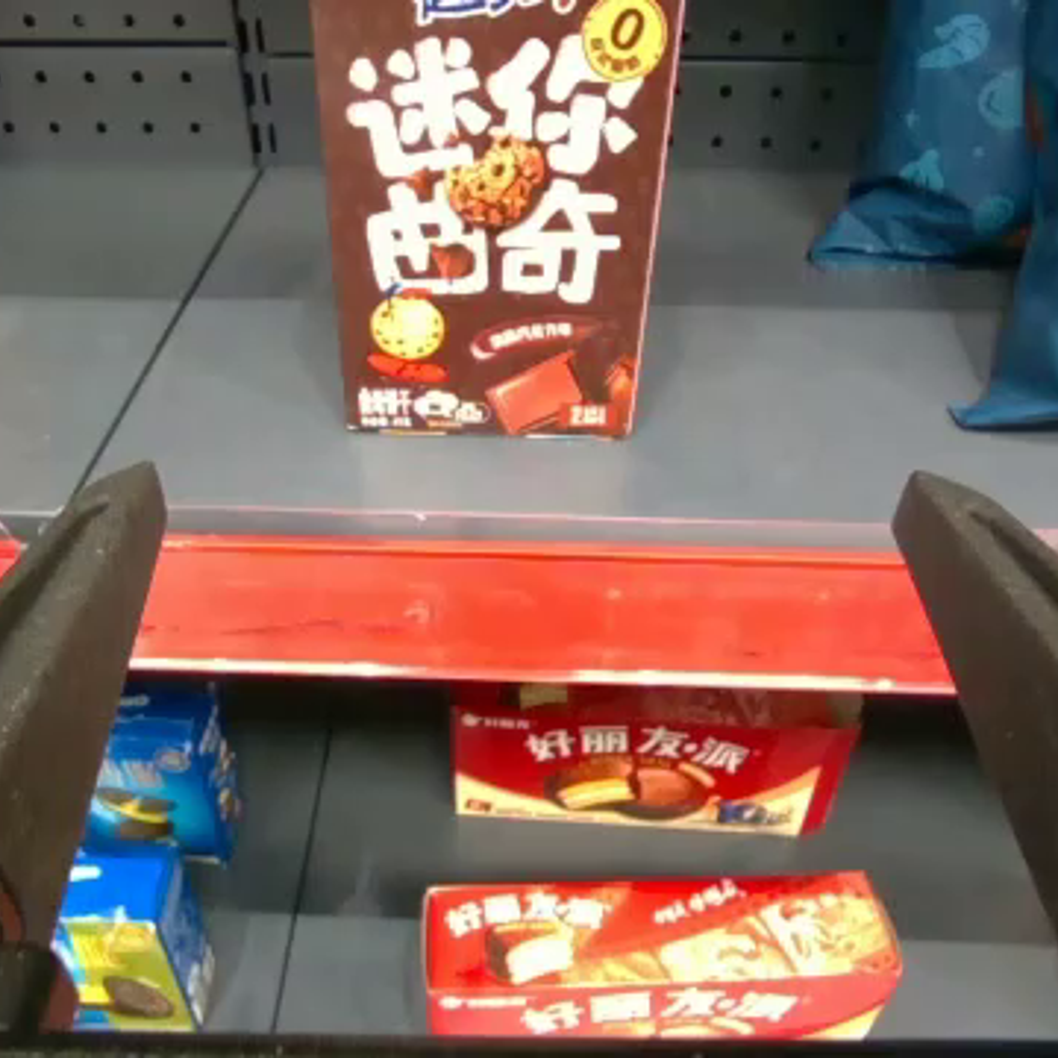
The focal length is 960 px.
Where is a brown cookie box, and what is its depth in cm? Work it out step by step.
Position in the image: (498, 207)
Edge pixels: (330, 218), (653, 218)
Apparent size = 653 − 330 = 323 px
Real size ≈ 8.8 cm
Distance from the camera = focal length × real size ÷ apparent size = 960 × 8.8 ÷ 323 = 26.2 cm
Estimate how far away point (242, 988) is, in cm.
57.1
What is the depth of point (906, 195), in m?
0.392
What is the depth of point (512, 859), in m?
0.634
